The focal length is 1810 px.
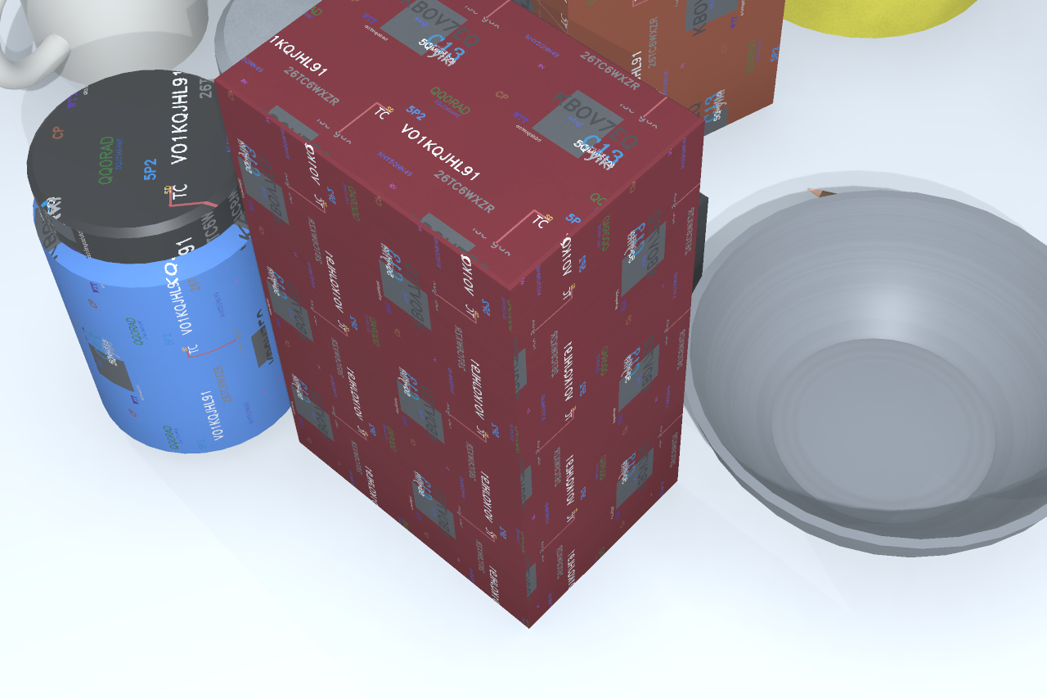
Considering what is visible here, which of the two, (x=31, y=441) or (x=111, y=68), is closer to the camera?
(x=31, y=441)

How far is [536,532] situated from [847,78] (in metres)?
0.25

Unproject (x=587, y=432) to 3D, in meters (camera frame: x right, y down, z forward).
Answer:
(0.017, 0.022, 0.483)

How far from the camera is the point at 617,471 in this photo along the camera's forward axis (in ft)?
1.70

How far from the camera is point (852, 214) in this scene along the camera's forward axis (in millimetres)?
576

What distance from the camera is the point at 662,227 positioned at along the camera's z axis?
0.45m

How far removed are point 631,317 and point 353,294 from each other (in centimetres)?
7.2

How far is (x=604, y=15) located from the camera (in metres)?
0.57

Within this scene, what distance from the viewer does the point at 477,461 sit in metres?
0.48

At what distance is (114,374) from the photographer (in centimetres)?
54.1

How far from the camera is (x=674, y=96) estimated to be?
62.0 centimetres

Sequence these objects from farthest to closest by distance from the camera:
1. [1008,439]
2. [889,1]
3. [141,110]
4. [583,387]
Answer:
[889,1]
[1008,439]
[141,110]
[583,387]

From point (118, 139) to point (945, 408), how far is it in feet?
0.88

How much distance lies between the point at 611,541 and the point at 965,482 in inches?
4.36

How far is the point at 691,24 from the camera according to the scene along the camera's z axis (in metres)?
0.60

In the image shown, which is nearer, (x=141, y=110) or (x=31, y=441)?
(x=141, y=110)

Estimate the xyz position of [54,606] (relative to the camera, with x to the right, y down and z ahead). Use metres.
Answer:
(-0.141, 0.077, 0.544)
